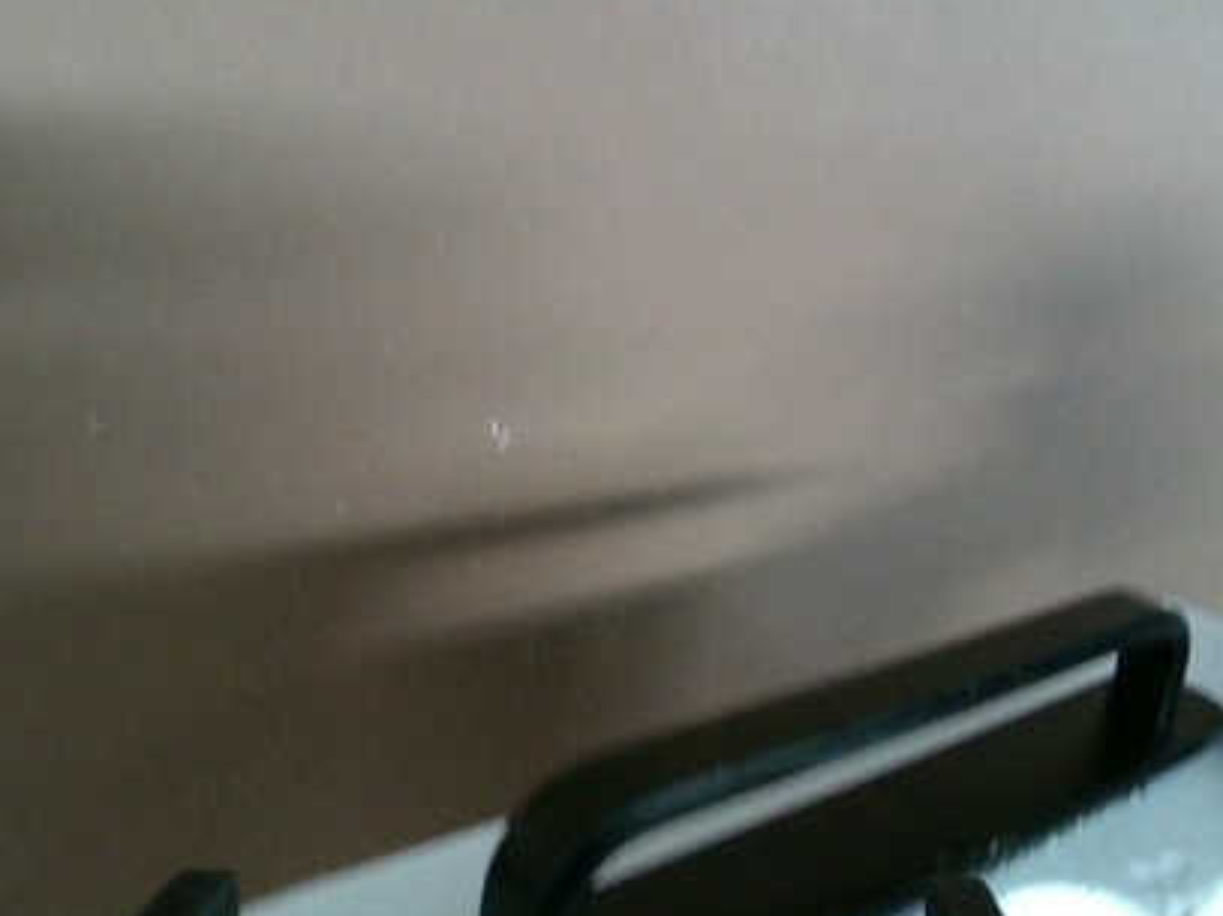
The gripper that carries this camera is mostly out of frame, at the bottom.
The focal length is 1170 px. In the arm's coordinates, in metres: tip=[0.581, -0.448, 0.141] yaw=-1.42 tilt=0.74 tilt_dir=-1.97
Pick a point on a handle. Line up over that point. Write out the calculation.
Handle: at (620, 794)
Going straight down, the gripper lands at: (220, 519)
Offset right in the picture ≈ 0.020 m
Offset up in the picture ≈ -0.005 m
Picture right, in the arm's axes = (cos(yaw), sin(yaw)) = (cos(-1.42), sin(-1.42)) = (0.150, -0.989)
Picture up, in the arm's axes = (-sin(yaw), cos(yaw)) = (0.989, 0.150)
Move = offset right · picture right + offset up · picture up = 0.020 · (0.150, -0.989) + (-0.005) · (0.989, 0.150) = (-0.002, -0.021) m
Target = tip + move = (0.581, -0.448) + (-0.002, -0.021) = (0.579, -0.469) m
Length of the move = √((-0.002)² + (-0.021)²) = 0.021 m
Lined up to begin with (within 0.02 m)? 0.021 ≥ 0.02, so no
